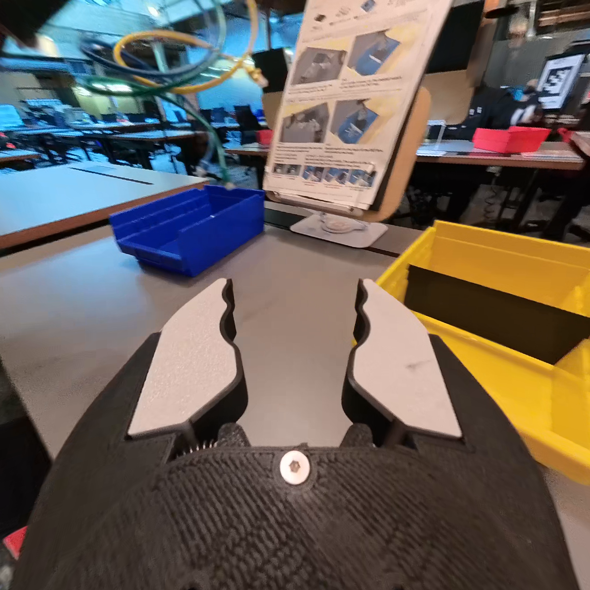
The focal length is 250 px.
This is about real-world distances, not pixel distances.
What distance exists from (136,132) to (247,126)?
1.691 m

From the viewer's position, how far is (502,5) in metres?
4.551

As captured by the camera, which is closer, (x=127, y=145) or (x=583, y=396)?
(x=583, y=396)

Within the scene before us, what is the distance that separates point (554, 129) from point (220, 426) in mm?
2902

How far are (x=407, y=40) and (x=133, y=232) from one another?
0.651 metres

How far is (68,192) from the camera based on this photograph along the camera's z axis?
92.9cm

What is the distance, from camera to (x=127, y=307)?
0.434 meters

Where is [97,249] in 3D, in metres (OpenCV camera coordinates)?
(-0.503, -0.116, 0.632)

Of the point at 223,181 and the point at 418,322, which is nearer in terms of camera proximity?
the point at 418,322

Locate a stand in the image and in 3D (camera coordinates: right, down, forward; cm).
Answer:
(344, 112), at (10.0, -36.7, 49.6)

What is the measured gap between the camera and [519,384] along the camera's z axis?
0.285 metres

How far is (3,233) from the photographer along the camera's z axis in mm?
621

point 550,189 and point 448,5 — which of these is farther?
point 550,189

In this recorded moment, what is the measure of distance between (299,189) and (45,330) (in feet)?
1.748

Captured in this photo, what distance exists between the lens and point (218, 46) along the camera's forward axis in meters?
0.519

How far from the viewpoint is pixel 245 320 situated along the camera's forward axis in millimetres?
397

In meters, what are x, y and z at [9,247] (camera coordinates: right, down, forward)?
(-0.730, -0.122, 0.632)

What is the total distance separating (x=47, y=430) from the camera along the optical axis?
268 mm
